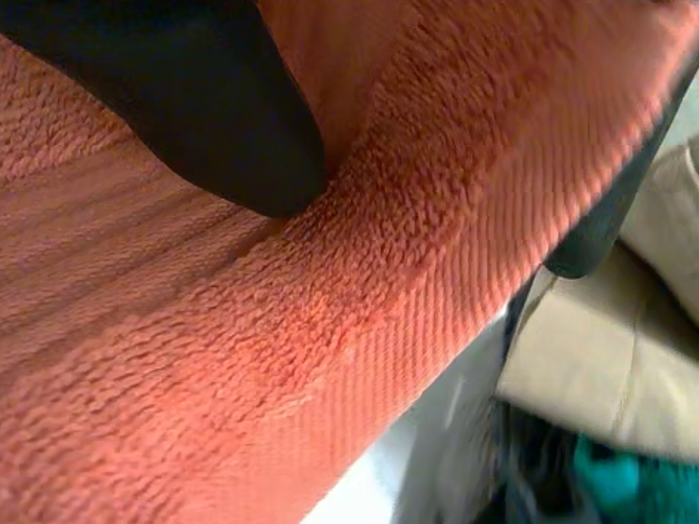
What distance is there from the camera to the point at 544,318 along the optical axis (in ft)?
0.563

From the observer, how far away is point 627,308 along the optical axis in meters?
0.187

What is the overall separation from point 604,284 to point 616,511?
7.9 centimetres

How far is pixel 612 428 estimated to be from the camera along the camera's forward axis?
0.483ft

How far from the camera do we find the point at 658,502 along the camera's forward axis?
138 mm

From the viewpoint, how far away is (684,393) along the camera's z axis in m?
0.151

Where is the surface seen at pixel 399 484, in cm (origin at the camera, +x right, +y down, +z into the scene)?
(1.9, 8.3, 21.7)

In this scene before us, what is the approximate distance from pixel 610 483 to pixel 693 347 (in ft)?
0.204

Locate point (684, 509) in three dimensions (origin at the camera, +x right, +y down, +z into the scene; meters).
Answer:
(0.080, 0.059, 0.133)

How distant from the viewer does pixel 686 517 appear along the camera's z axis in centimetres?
13.1

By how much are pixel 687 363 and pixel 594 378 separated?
34mm

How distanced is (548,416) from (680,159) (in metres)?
0.085

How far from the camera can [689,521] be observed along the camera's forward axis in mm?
131

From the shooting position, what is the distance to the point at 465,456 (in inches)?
7.97

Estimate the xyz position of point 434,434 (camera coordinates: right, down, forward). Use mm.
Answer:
(38, 76, 256)

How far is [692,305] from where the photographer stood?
0.178 m

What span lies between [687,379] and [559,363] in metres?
0.037
